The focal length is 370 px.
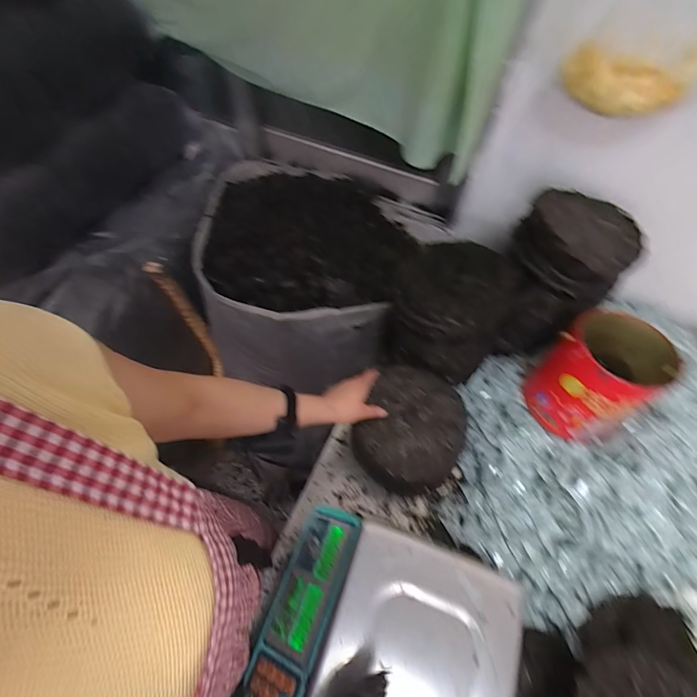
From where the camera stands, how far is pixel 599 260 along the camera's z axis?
578mm

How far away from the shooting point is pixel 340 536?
0.547 meters

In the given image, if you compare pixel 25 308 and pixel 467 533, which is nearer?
pixel 25 308

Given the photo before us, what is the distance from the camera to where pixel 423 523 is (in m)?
0.674

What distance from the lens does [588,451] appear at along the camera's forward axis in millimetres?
655

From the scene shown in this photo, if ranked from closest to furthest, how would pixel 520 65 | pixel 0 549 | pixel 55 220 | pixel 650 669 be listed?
pixel 0 549
pixel 650 669
pixel 520 65
pixel 55 220

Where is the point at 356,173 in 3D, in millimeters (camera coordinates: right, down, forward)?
(20, -466, 972)

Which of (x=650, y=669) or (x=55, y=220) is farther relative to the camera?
(x=55, y=220)

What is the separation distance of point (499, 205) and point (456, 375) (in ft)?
1.351

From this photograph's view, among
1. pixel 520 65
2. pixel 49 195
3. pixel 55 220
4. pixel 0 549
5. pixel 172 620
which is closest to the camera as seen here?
pixel 0 549

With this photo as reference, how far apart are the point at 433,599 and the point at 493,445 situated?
29.7 centimetres

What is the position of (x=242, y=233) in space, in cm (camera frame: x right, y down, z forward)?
(-22.9, -24.7, 78.8)

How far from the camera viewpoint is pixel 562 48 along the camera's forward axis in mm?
599

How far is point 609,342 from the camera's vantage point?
2.196ft

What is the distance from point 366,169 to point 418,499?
805mm

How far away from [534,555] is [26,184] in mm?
1168

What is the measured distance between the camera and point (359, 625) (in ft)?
1.509

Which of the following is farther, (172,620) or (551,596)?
(551,596)

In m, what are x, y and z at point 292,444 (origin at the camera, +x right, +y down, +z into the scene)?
(-0.085, 0.147, 0.561)

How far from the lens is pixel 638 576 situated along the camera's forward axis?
0.605m

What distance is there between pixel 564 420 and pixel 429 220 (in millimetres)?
580

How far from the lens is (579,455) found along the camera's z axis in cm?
65.0

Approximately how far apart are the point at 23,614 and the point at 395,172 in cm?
99.8
